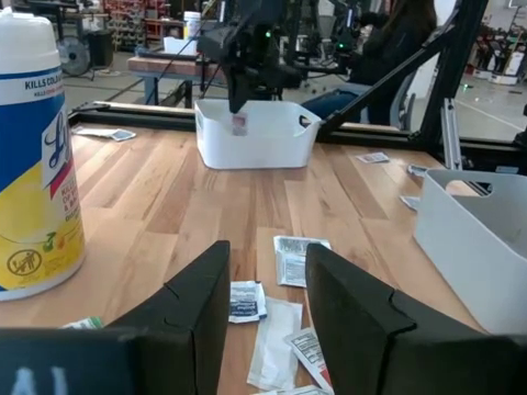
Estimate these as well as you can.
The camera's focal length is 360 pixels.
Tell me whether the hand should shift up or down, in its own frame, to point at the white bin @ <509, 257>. down
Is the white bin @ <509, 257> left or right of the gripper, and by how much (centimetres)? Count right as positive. 19.4
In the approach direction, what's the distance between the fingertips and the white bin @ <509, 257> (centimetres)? 14.4
